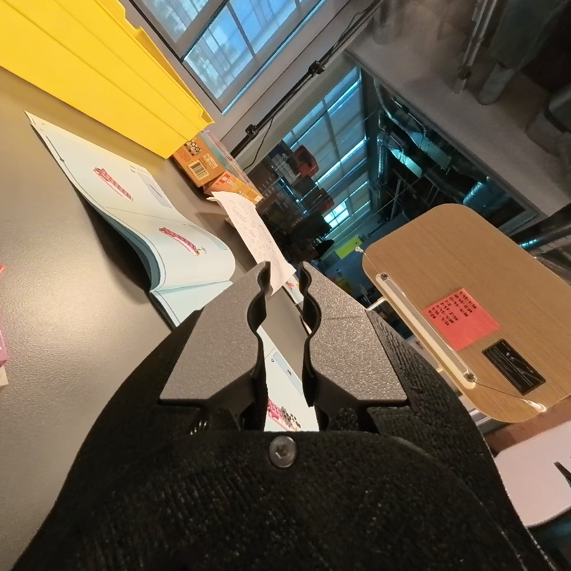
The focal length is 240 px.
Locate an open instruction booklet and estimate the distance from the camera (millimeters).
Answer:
(173, 247), 204 millimeters

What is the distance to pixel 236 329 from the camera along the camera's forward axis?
0.09 metres

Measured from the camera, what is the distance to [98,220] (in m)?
0.19

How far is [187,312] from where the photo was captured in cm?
20.1

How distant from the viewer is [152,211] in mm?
257

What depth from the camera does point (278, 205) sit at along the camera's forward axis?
170.63 inches

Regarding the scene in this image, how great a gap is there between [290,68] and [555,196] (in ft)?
10.48

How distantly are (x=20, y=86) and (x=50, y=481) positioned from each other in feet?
1.06

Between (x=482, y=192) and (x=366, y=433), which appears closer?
(x=366, y=433)

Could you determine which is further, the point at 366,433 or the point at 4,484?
the point at 4,484

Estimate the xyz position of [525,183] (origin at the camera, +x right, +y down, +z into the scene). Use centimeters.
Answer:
(222.0, -94.9, 222.0)

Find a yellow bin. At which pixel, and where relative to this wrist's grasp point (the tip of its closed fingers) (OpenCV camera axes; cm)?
(92, 62), offset (-19.3, -21.1, 8.7)

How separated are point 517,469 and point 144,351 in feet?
10.31

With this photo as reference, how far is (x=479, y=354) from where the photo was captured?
0.36 meters

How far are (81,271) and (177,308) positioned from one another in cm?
6.6

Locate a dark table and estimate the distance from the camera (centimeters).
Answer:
(62, 278), 13.8 centimeters

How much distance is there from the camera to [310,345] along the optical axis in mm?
80

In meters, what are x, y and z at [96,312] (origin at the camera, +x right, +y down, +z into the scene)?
(-0.112, 0.016, 0.142)

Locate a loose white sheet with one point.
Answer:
(253,238)

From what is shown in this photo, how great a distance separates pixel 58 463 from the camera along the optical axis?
0.09 meters

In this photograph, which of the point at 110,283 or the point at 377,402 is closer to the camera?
the point at 377,402
